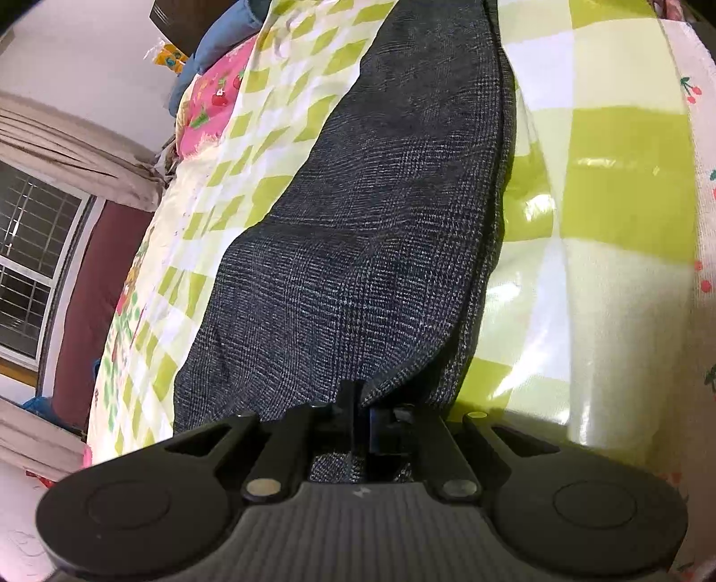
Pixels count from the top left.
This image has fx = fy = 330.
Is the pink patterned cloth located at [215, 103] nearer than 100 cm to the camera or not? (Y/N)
Y
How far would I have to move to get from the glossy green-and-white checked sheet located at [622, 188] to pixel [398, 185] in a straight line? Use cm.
11.2 cm
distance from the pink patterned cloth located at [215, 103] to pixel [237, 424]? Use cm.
83.3 cm
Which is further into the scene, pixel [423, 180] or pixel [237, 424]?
pixel [423, 180]
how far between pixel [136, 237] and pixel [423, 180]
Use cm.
209.6 cm
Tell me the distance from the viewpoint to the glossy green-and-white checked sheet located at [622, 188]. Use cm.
8.9 cm
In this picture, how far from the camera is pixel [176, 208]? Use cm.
66.3 cm
